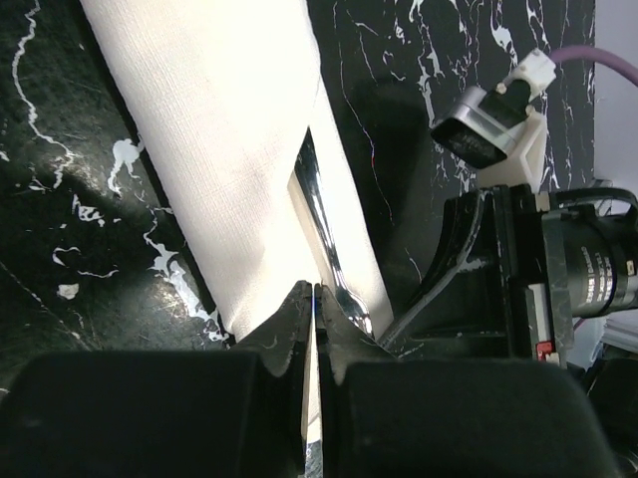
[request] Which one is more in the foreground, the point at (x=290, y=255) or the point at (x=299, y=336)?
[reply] the point at (x=299, y=336)
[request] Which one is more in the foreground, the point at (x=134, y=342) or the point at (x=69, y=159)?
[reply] the point at (x=69, y=159)
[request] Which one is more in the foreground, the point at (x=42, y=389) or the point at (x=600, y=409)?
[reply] the point at (x=42, y=389)
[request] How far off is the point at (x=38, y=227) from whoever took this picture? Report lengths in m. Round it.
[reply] 0.13 meters
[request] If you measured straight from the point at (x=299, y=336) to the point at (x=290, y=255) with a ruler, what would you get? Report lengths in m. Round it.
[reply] 0.09 meters
